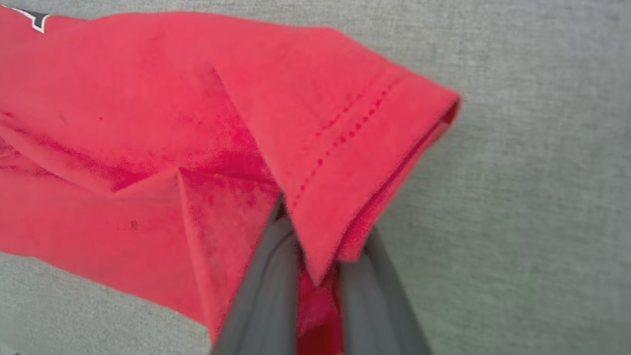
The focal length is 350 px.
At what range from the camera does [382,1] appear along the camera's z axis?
0.136m

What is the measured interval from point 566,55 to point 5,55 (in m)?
0.301

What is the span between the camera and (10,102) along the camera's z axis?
0.650 ft

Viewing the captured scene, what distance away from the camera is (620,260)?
0.111 m

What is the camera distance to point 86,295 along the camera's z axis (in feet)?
0.626

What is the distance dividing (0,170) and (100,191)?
90mm

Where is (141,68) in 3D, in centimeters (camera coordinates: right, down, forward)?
(-8.4, -5.2, 15.9)

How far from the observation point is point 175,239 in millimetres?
164

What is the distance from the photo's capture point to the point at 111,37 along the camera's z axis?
16.6cm

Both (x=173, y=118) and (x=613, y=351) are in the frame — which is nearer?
(x=613, y=351)

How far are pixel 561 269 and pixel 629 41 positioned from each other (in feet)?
0.267

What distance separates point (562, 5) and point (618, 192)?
6.8cm

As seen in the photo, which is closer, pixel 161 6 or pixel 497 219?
pixel 497 219

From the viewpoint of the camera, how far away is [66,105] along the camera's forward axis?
0.593 ft

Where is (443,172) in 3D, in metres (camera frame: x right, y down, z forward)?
(0.048, -0.002, 0.127)

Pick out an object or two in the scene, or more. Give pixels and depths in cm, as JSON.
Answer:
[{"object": "garment", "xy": [112, 97], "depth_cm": 16.9}]

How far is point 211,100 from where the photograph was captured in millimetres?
146
